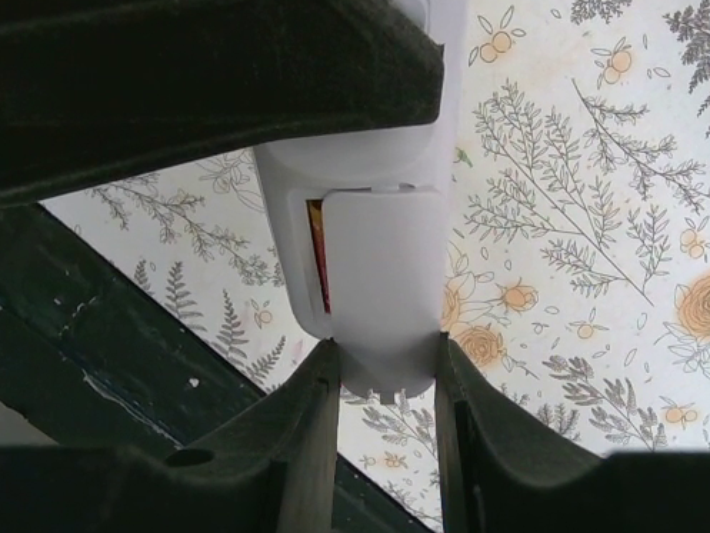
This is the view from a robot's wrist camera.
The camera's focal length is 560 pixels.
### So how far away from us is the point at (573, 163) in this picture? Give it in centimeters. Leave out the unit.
28.8

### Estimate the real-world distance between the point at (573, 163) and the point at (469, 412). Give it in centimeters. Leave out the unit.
23.2

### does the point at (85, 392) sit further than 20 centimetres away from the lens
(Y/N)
Y.

